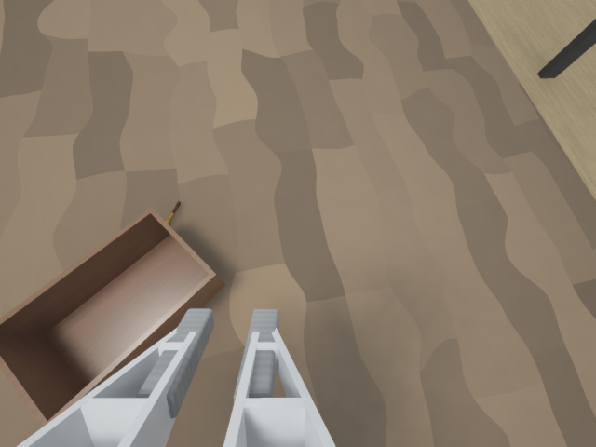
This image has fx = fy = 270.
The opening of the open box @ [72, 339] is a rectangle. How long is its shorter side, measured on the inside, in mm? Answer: 59
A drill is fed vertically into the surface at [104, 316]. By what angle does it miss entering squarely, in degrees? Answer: 0
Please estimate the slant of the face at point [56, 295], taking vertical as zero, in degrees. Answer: 0
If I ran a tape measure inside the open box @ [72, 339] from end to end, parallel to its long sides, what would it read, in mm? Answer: 103
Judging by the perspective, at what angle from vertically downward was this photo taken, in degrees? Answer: 22
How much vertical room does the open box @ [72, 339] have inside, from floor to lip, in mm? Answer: 43
